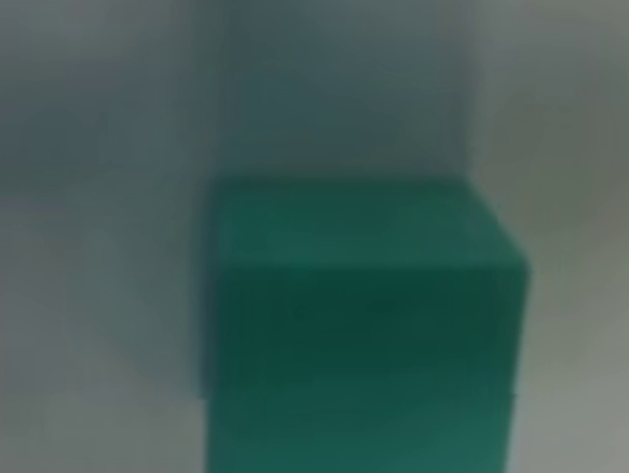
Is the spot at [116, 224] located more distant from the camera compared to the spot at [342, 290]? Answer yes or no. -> yes
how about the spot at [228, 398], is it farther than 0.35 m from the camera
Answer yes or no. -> no
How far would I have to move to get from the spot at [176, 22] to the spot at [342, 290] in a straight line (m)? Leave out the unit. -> 0.059
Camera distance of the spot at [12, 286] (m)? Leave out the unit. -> 0.201
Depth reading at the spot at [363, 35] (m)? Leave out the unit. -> 0.193
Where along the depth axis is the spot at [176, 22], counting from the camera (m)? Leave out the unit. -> 0.190
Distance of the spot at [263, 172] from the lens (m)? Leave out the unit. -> 0.198
